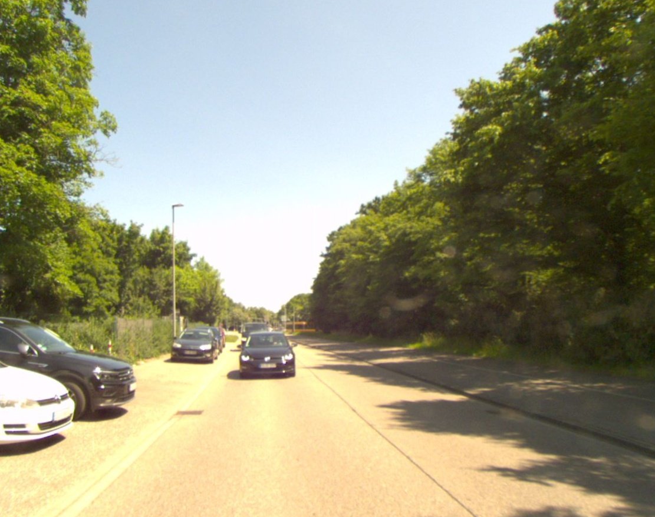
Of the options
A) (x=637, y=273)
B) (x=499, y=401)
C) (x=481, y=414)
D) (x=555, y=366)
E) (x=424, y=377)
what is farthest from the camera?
(x=637, y=273)

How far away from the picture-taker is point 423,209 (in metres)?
31.6

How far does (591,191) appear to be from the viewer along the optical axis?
18045mm

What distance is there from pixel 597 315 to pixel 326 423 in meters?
12.3

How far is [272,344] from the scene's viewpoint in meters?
19.0

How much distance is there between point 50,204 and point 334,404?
9868 millimetres

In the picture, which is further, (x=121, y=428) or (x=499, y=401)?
(x=499, y=401)

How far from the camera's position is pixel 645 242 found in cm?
2195

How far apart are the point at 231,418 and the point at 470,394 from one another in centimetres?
595

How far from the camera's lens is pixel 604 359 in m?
15.9

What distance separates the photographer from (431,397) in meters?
12.5

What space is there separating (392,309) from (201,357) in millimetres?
23118

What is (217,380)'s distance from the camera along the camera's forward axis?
16888 millimetres

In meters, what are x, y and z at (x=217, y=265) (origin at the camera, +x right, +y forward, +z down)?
(-14.80, 69.75, 1.01)

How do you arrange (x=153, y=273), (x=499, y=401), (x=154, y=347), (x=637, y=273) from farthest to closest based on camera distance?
(x=153, y=273)
(x=154, y=347)
(x=637, y=273)
(x=499, y=401)

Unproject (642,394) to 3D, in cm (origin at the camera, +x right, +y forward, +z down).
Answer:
(645, 1166, 287)

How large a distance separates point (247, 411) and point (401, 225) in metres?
27.6

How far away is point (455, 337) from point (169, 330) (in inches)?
601

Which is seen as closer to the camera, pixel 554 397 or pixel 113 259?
pixel 554 397

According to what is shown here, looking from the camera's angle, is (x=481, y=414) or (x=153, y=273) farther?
(x=153, y=273)

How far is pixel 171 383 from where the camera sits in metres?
15.1

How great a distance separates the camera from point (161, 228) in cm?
6841

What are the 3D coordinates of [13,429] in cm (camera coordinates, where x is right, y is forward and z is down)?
(-370, 572, 199)
